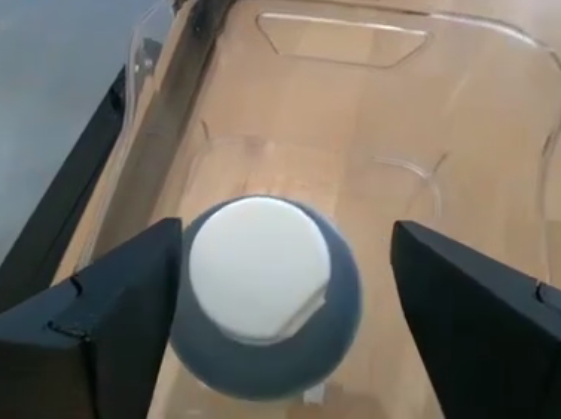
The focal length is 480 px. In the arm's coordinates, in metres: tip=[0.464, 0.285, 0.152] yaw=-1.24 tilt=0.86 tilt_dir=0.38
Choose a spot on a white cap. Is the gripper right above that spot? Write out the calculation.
White cap: pixel (267, 278)
Where the gripper would land: (285, 240)
Gap right in the picture ≈ -0.004 m
Gap up in the picture ≈ -0.012 m
Picture right, in the arm's axes = (cos(yaw), sin(yaw)) = (cos(-1.24), sin(-1.24)) = (0.325, -0.946)
Picture up, in the arm's axes = (-sin(yaw), cos(yaw)) = (0.946, 0.325)
Move = gap right · picture right + gap up · picture up = -0.004 · (0.325, -0.946) + (-0.012) · (0.946, 0.325) = (-0.013, 0.000) m
Target = tip + move = (0.464, 0.285) + (-0.013, 0.000) = (0.451, 0.285) m
Distance to move = √((-0.013)² + 0.000²) = 0.013 m
Lined up (within 0.02 m)? 0.013 < 0.02, so yes
